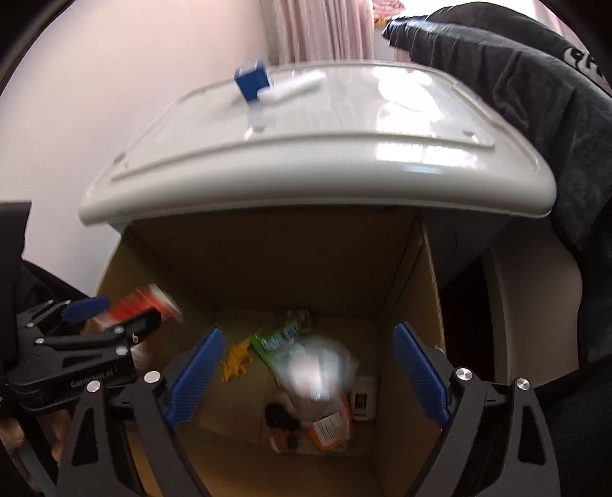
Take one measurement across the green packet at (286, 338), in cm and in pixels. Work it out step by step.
Real span ≈ 12.0 cm
Edges: (260, 357), (312, 320)
Apparent span = √((312 − 260)² + (357 − 320)²) = 64 px
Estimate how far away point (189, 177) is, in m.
0.175
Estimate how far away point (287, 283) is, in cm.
33.4
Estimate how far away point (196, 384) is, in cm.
7.6
